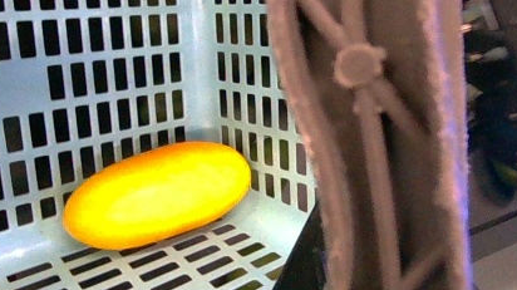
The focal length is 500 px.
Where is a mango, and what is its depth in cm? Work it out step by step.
Position in the image: (158, 193)
Edges: (64, 226), (249, 164)
Size in the image = sqrt((249 - 64)**2 + (226 - 164)**2) = 195 px
Physical size ~ 11.5 cm
Distance from the camera = focal length * physical size / size in the image = 500 * 11.5 / 195 = 29.5 cm
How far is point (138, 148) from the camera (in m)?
0.33
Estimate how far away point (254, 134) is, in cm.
33.2
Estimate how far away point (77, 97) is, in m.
0.30
